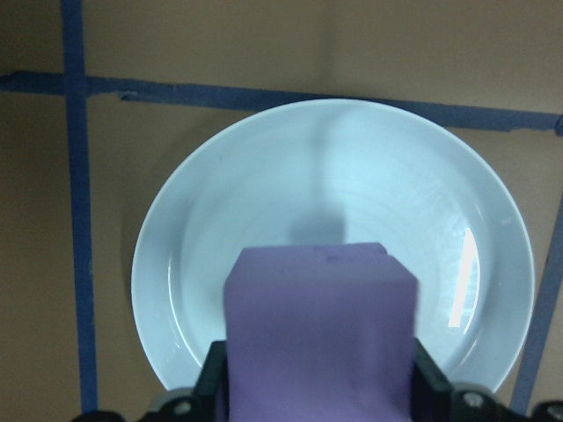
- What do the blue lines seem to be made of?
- They seem to be made of adhesive tape.
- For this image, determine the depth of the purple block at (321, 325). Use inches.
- 5.1 in
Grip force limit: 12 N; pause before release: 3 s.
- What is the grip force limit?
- 12 N
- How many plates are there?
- There is one plate.
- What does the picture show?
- A gripper holds a purple block-like object over a pale round plate on a brown surface marked with blue tape.
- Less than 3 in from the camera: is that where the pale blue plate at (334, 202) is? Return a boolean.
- false
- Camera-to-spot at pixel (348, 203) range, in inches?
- 8.1 in
